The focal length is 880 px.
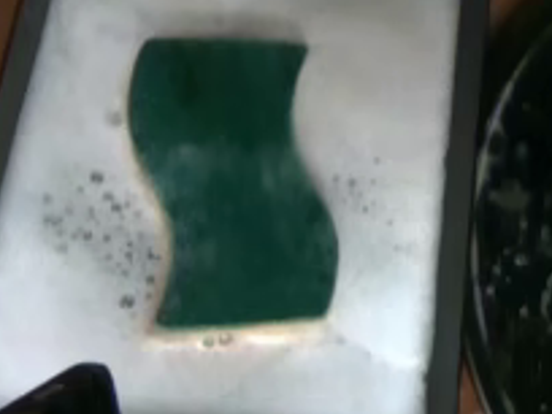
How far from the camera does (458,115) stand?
388 millimetres

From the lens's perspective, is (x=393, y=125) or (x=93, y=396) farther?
(x=393, y=125)

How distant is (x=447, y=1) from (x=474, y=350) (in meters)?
0.158

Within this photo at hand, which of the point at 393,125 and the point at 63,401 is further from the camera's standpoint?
the point at 393,125

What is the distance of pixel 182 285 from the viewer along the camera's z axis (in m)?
0.352

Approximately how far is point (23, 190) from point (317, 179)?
113 millimetres

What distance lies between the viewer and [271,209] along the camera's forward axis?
0.363 m

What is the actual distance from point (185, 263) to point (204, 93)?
0.067 meters

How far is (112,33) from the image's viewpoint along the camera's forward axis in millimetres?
378

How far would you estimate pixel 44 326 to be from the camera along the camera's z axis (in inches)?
14.01

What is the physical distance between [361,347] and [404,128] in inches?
3.76

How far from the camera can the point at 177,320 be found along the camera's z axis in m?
0.353

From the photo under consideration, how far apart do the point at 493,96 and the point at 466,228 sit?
67 mm

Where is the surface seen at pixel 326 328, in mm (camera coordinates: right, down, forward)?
(22, 49, 369)

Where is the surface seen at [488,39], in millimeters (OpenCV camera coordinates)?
(99, -78, 397)

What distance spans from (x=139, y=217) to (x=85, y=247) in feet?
0.073

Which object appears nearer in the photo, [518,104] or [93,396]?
[93,396]

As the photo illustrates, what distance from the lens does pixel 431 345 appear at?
373mm

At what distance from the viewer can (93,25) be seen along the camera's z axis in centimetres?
37.8

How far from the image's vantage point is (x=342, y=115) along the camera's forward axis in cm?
38.4

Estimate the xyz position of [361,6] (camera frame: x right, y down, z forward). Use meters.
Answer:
(0.038, -0.090, 0.393)
